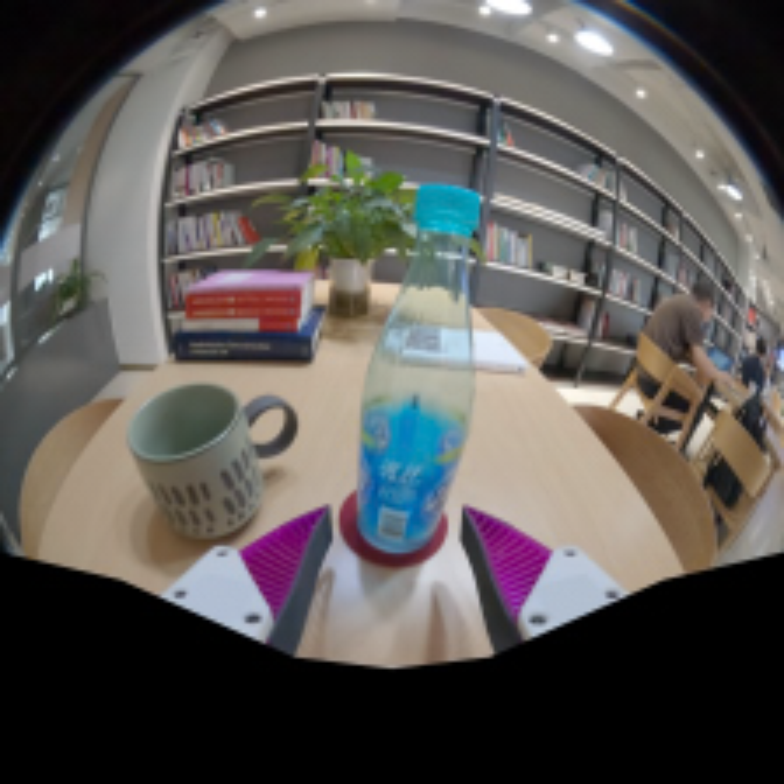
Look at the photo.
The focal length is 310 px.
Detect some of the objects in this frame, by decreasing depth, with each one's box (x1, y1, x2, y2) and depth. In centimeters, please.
book: [578, 298, 595, 332]; 202.5 cm
book: [238, 217, 259, 245]; 161.9 cm
wooden chair: [480, 308, 553, 368]; 92.4 cm
green potted plant: [245, 150, 416, 315]; 47.7 cm
book: [172, 308, 326, 360]; 44.0 cm
book: [192, 270, 315, 298]; 42.4 cm
red round coaster: [340, 490, 448, 567]; 23.3 cm
green ceramic mug: [126, 385, 298, 539]; 22.8 cm
blue plastic bottle: [357, 186, 480, 553]; 13.9 cm
white paper: [402, 326, 528, 374]; 13.5 cm

